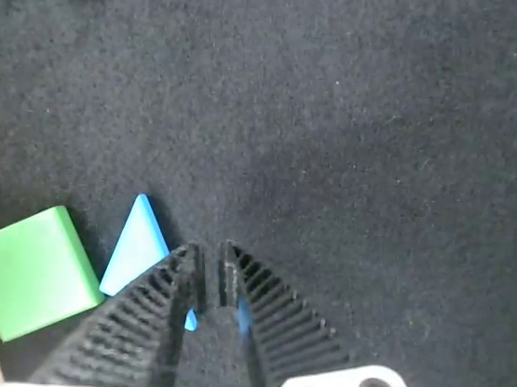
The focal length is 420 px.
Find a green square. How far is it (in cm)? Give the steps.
Position in the image: (34, 275)
Endpoints: (12, 225), (53, 322)
Span in the image = sqrt((53 - 12)**2 + (322 - 225)**2) = 105 px
Physical span ~ 3.5 cm
Depth = focal length * physical span / span in the image = 420 * 3.5 / 105 = 14.0 cm
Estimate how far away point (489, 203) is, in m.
0.140
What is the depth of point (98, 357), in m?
0.084
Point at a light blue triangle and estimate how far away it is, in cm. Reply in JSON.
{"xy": [142, 247], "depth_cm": 14.1}
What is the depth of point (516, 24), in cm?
13.4
